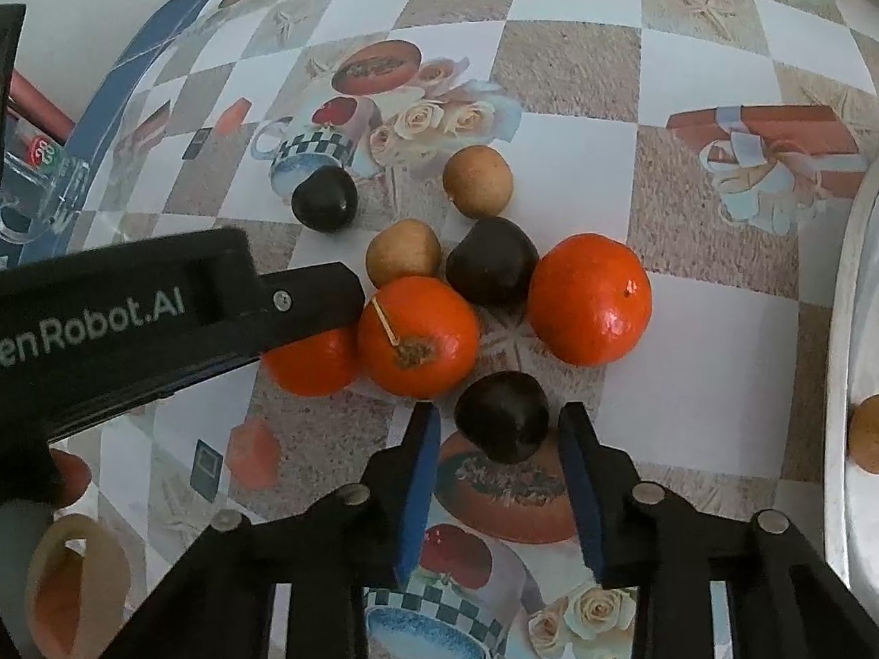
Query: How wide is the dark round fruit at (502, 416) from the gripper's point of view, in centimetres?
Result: 2.7 centimetres.
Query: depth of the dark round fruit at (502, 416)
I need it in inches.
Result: 4.5 inches.
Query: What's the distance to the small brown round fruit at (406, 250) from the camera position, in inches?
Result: 5.2 inches.
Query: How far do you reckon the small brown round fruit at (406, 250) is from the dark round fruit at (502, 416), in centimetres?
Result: 5.9 centimetres.
